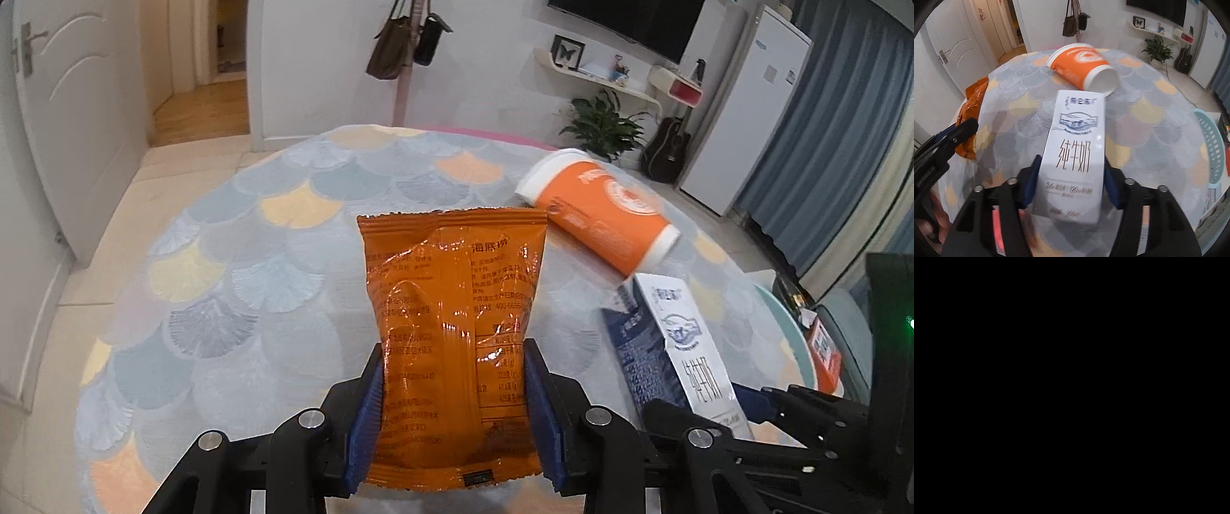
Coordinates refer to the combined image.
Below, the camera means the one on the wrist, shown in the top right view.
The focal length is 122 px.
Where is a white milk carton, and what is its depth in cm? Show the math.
Location: (1076, 150)
Endpoints: (1042, 155), (1104, 158)
Size in pixels = √((1104 - 1042)² + (158 - 155)²) = 62 px
True size ≈ 5.2 cm
Depth = focal length × true size / size in pixels = 122 × 5.2 / 62 = 10.2 cm
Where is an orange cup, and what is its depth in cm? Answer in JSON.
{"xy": [1082, 67], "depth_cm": 14.9}
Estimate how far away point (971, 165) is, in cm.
13.8
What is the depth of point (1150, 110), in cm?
15.6
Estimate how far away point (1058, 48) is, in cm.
139.4
